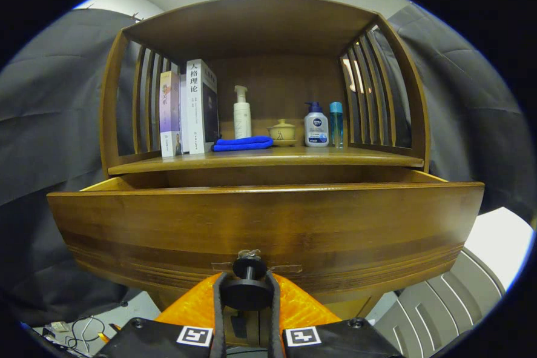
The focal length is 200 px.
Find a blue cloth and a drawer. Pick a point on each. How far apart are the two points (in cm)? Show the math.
Blue cloth: pixel (253, 143), depth ≈ 42.8 cm
Drawer: pixel (358, 228), depth ≈ 14.3 cm
Difference in the image plane ≈ 18.7 cm
Depth difference = 42.8 - 14.3 = 28.5 cm
Total distance = √(difference in the image plane² + depth difference²) = √(18.7² + 28.5²) = 34.1 cm
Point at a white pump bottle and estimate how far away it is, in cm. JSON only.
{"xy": [242, 114], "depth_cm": 45.3}
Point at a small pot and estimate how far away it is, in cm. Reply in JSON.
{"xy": [283, 131], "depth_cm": 46.6}
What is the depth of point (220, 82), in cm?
51.5
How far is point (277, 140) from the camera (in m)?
0.478
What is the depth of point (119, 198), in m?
0.154
